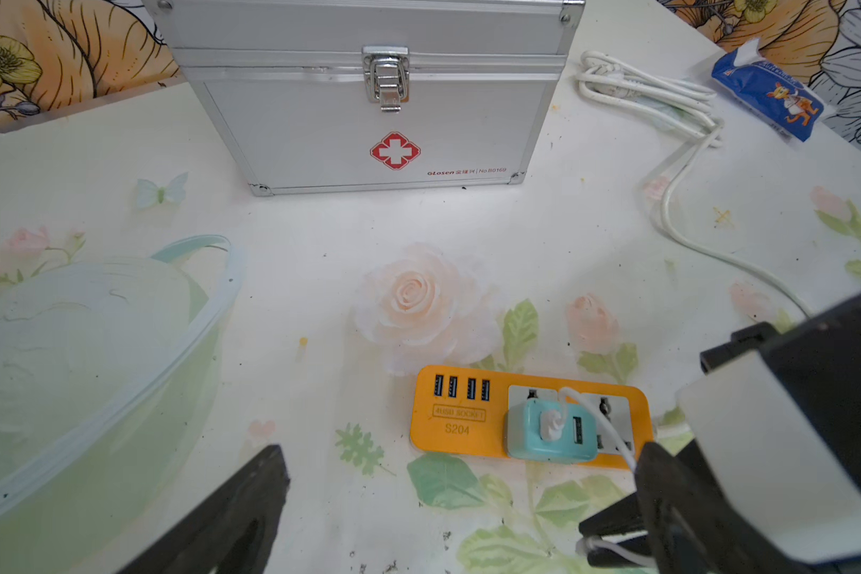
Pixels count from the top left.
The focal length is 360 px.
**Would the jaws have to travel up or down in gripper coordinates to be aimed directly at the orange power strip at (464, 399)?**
Down.

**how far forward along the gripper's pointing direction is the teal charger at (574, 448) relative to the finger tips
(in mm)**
Approximately 66 mm.

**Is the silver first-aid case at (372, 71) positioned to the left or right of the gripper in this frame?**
Left.

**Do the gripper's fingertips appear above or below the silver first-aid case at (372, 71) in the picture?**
Below.

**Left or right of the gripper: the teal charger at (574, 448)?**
Right.

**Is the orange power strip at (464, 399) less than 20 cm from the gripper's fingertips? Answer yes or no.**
Yes.

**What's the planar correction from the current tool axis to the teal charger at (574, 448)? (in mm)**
57 mm right, 80 mm down.

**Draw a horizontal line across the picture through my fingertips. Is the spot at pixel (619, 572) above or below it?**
Below.

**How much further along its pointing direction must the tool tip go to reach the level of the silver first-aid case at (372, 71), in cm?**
Approximately 19.7 cm.

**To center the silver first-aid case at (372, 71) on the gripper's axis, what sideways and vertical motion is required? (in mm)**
61 mm left, 87 mm up.

